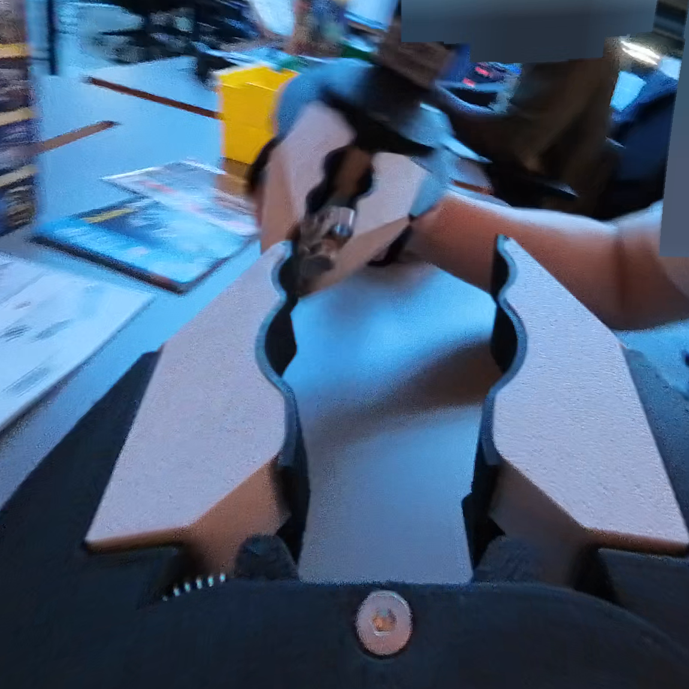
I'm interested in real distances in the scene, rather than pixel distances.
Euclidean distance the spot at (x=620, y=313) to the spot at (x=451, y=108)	79.7 cm.
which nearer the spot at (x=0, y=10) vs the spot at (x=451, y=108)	The spot at (x=0, y=10).
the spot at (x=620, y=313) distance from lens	39.9 cm.
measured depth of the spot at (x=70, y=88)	72.3 cm.
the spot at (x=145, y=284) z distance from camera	37.4 cm.
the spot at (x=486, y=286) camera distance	38.8 cm.
